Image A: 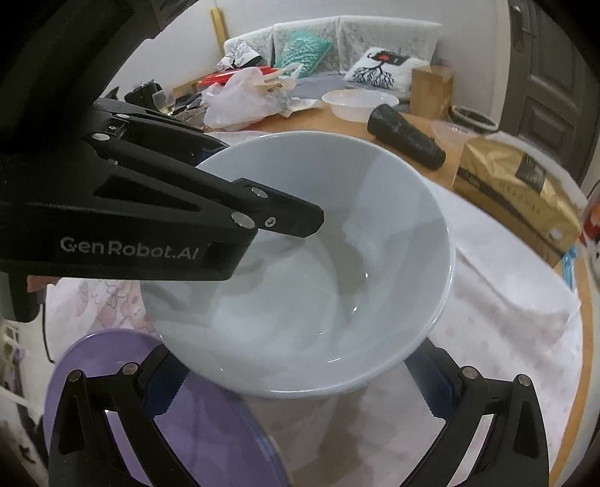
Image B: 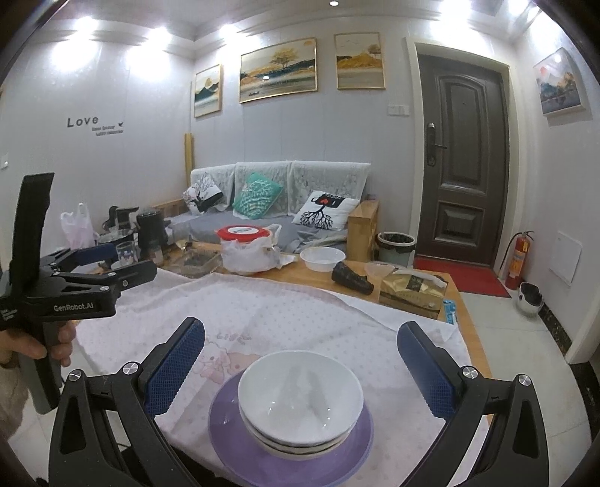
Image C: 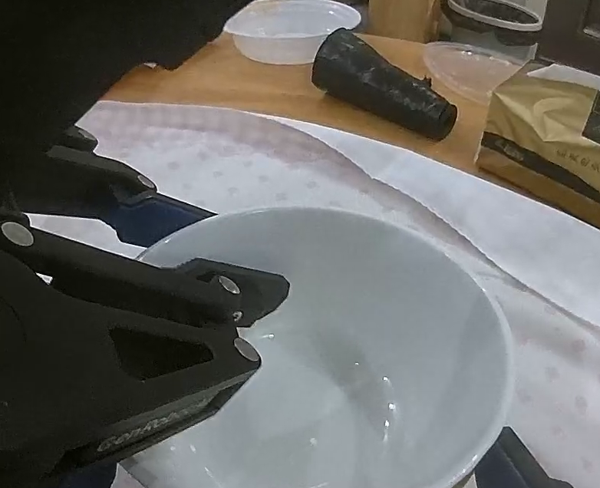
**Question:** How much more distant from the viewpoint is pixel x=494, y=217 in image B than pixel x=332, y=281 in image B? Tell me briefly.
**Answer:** Roughly 89.6 cm.

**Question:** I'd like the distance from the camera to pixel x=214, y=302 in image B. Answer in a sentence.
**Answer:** It's roughly 53.5 cm from the lens.

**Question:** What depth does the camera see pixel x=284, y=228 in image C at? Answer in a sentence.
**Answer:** The camera is 16.9 cm from pixel x=284, y=228 in image C.

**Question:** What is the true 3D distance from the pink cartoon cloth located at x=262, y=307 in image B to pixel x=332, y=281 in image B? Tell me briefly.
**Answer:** Looks like 22.2 cm.

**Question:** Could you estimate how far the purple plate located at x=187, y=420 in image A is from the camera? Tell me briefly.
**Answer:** Depth: 10.9 cm.

